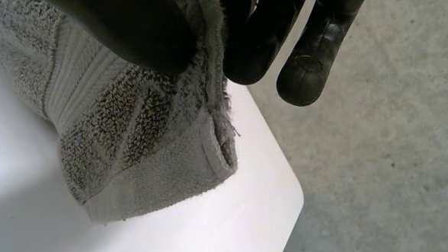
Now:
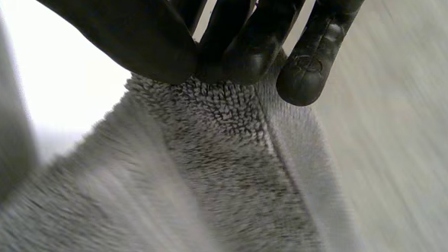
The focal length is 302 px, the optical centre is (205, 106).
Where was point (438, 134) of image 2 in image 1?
out of view
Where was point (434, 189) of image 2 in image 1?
[407, 32]
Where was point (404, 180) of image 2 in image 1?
[381, 30]
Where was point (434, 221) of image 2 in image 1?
[407, 60]
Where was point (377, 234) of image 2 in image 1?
[360, 81]
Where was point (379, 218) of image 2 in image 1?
[362, 67]
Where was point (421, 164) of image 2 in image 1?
[396, 12]
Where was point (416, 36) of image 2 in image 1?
out of view
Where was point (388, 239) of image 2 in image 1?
[369, 82]
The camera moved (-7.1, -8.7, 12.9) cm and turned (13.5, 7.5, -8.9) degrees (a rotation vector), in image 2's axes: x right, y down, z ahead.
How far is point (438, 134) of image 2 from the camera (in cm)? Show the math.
In image 1: out of view, so can't triangulate
Depth by eye ≈ 51.0 cm
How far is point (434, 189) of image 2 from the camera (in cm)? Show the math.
In image 1: (407, 32)
Lens distortion: small
With the camera's turn undone = (407, 32) rotated by (-13.5, -7.5, 8.9) degrees = (354, 133)
Disparity in x = 354 - 434 = -80 px
Pixels from centre = 354 - 205 = 149 px
Depth = (focal length * move right - pixels from centre * move ahead) / disparity = (302 * (-7.1) - 149 * 12.9) / (-80) = (-2144.2 - 1922.1) / (-80) = -4066.3 / (-80) = 50.8 cm
